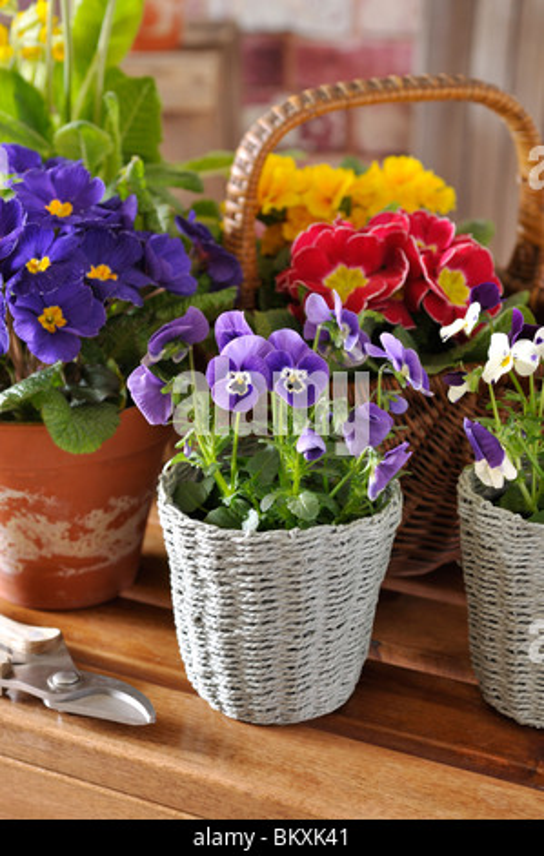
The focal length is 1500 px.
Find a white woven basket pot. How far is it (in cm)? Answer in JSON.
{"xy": [275, 609], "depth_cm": 74.8}
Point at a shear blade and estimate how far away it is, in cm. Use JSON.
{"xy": [108, 707], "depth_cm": 78.5}
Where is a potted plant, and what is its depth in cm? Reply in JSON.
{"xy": [275, 507], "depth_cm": 75.4}
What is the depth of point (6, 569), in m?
0.884
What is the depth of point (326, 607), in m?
0.756
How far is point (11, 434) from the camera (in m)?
0.823
